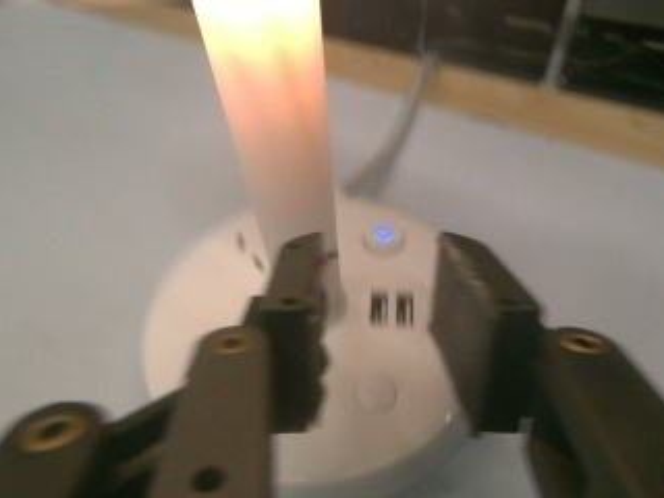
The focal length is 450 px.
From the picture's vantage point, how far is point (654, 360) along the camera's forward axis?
16.7 centimetres

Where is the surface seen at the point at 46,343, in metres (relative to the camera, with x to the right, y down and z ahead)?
(-0.118, 0.039, 0.187)

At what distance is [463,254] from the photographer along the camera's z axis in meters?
0.092

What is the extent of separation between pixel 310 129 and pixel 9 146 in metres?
0.293

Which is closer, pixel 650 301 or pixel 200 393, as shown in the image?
pixel 200 393

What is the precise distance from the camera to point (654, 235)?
0.690ft

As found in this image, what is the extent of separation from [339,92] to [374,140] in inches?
2.63

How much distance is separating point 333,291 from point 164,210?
5.30 inches

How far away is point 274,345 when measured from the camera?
7.5 cm

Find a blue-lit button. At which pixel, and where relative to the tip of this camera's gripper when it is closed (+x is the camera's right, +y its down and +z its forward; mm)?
[382,237], offset (10, -11, 60)

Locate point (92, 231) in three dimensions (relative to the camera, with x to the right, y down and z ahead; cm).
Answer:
(-12.3, -0.9, 23.2)

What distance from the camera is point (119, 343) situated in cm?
18.5

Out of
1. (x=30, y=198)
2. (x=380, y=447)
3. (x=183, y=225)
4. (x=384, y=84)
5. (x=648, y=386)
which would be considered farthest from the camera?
(x=384, y=84)

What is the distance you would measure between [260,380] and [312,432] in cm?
7.0

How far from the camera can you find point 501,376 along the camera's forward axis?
0.075 metres

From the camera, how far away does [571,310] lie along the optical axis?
18.4 centimetres

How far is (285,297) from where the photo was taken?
7.7 centimetres

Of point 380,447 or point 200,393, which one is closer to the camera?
point 200,393
